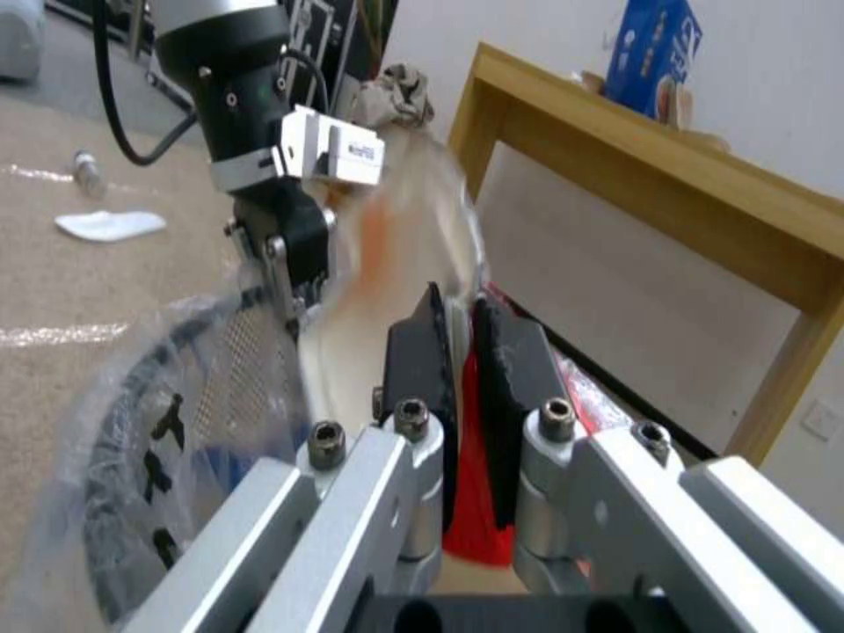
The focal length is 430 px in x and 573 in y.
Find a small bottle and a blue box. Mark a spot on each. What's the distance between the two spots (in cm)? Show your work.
Small bottle: at (86, 170), depth ≈ 106.0 cm
Blue box: at (660, 33), depth ≈ 115.7 cm
Offset in the image plane ≈ 151.5 cm
Depth offset = 115.7 − 106.0 = 9.7 cm
Total distance = √(offset in the image plane² + depth offset²) = √(151.5² + 9.7²) = 151.8 cm
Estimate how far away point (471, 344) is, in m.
0.122
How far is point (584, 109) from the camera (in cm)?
119.5
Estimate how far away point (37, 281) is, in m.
0.769
